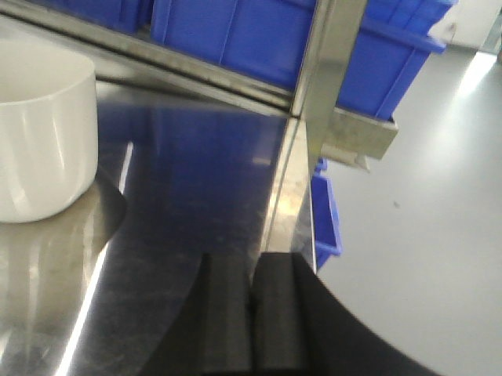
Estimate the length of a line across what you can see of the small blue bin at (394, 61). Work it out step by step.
Physical size ≈ 15.2 cm
Edge pixels: (377, 118), (405, 30)
Apparent size = √((405 − 377)² + (118 − 30)²) = 92 px
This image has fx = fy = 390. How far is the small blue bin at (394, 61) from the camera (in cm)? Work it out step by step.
Depth = focal length × physical size ÷ apparent size = 390 × 15.2 ÷ 92 = 64.4 cm
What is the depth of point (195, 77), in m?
0.639
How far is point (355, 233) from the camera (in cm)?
168.2
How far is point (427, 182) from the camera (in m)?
2.192
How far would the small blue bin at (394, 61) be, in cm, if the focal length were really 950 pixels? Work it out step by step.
Depth = focal length × physical size ÷ apparent size = 950 × 15.2 ÷ 92 = 157.0 cm
